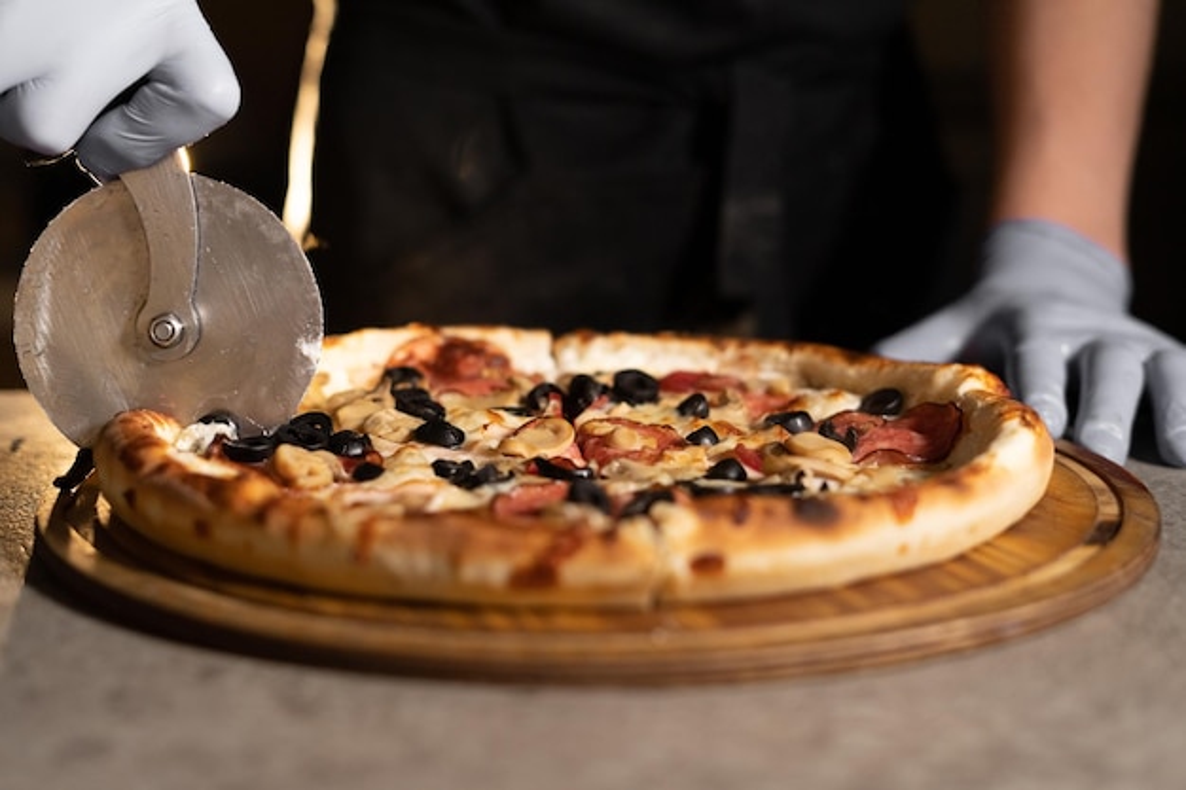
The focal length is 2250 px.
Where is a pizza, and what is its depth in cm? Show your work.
Location: (586, 468)
Opposite edges: (101, 484), (1048, 461)
Span in the image = √((1048 − 101)² + (484 − 461)²) = 947 px
Physical span ≈ 31.8 cm
Depth = focal length × physical span ÷ span in the image = 2250 × 31.8 ÷ 947 = 75.6 cm
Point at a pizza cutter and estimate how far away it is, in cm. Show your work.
Location: (165, 307)
Opposite edges: (14, 307), (321, 304)
Span in the image = √((321 − 14)² + (307 − 304)²) = 307 px
Physical span ≈ 10.7 cm
Depth = focal length × physical span ÷ span in the image = 2250 × 10.7 ÷ 307 = 78.4 cm
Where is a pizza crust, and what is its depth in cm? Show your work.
Location: (580, 544)
Opposite edges: (118, 514), (1050, 468)
Span in the image = √((1050 − 118)² + (514 − 468)²) = 933 px
Physical span ≈ 28.6 cm
Depth = focal length × physical span ÷ span in the image = 2250 × 28.6 ÷ 933 = 69.0 cm
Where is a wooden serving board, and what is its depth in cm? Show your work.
Location: (660, 641)
Opposite edges: (69, 580), (1152, 557)
Span in the image = √((1152 − 69)² + (580 − 557)²) = 1083 px
Physical span ≈ 32.4 cm
Depth = focal length × physical span ÷ span in the image = 2250 × 32.4 ÷ 1083 = 67.3 cm
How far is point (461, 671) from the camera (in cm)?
64.4
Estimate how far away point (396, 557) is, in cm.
66.9
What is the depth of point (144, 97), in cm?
77.4
